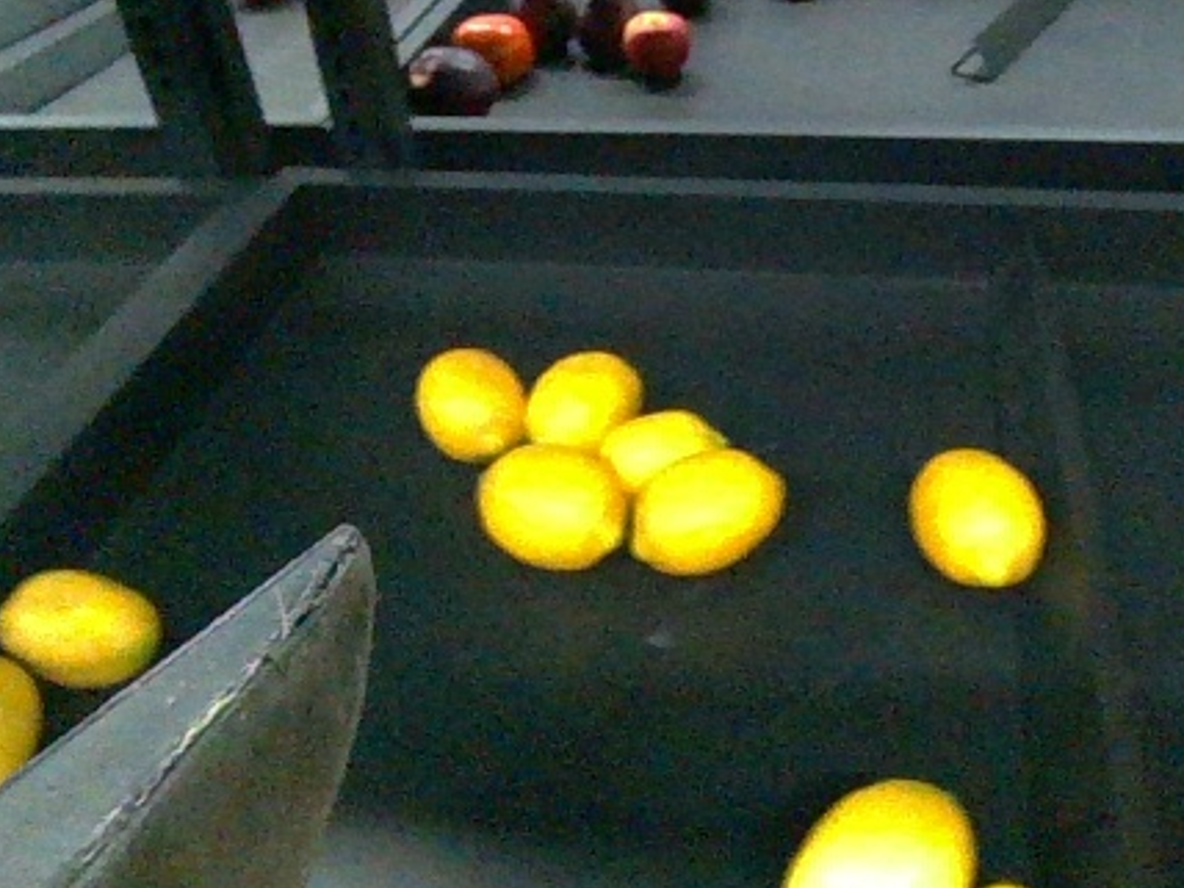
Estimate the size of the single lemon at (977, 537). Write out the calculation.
Actual size ≈ 7.7 cm
Opposite edges: (977, 449), (977, 587)
Size in pixels = 587 - 449 = 138 px
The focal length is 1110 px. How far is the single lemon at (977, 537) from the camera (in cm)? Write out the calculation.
Depth = focal length · actual size / size in pixels = 1110 · 7.7 / 138 = 61.9 cm
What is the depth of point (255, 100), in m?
0.973
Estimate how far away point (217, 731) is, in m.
0.073
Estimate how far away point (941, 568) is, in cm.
61.6
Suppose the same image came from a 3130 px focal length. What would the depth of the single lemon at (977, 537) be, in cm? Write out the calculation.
Depth = focal length · actual size / size in pixels = 3130 · 7.7 / 138 = 174.6 cm
